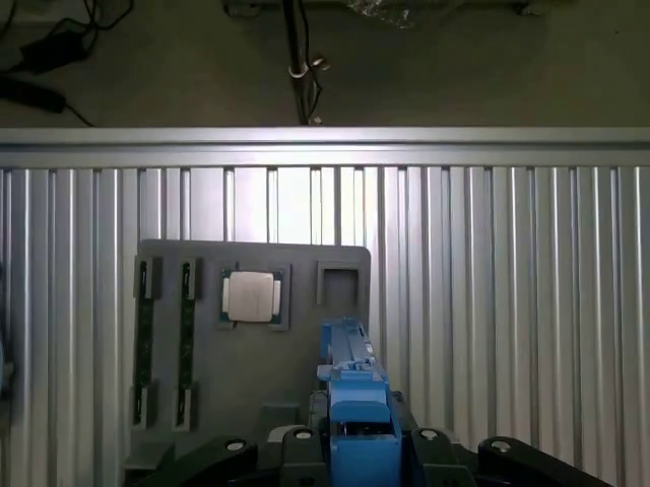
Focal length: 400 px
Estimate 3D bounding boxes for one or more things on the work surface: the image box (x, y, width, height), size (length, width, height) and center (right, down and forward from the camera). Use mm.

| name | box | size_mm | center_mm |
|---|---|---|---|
| gray plastic tray | [126, 240, 245, 229] | [199, 182, 20] | [-63, 91, 346] |

